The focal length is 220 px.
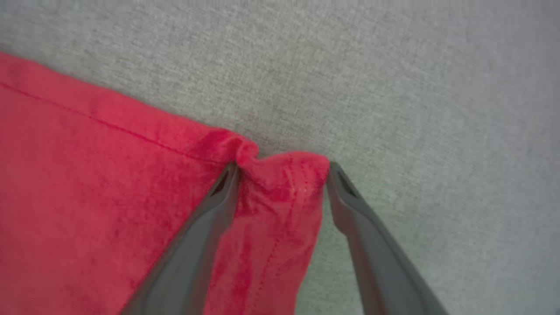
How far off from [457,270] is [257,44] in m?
0.18

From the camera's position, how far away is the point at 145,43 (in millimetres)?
86

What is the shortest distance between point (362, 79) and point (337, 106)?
0.02m

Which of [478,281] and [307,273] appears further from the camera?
[478,281]

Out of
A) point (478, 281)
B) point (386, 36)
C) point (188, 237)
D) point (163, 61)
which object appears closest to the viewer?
point (188, 237)

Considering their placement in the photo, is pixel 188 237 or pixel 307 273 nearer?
pixel 188 237

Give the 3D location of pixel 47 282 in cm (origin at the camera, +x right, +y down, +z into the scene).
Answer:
(-9.9, 5.4, 8.4)

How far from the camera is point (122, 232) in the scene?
0.09 metres

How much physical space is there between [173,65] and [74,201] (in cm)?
6.9

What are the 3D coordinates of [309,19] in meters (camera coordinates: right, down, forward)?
(0.014, -0.064, 0.100)

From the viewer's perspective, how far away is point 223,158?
95mm

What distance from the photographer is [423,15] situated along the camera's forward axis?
11.3 cm

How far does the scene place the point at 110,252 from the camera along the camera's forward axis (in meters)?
0.09

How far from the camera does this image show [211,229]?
0.237ft

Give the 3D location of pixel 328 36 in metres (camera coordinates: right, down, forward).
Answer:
(0.024, -0.057, 0.102)

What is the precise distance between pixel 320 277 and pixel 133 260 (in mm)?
90

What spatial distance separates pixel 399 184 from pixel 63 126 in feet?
0.52

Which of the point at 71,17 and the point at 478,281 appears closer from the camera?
the point at 71,17

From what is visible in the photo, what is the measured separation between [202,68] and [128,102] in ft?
0.11

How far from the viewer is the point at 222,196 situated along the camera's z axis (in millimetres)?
82

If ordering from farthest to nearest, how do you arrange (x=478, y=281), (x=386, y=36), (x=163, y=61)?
(x=478, y=281) → (x=386, y=36) → (x=163, y=61)

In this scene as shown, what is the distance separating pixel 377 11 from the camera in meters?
0.11

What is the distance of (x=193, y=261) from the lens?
0.06 m
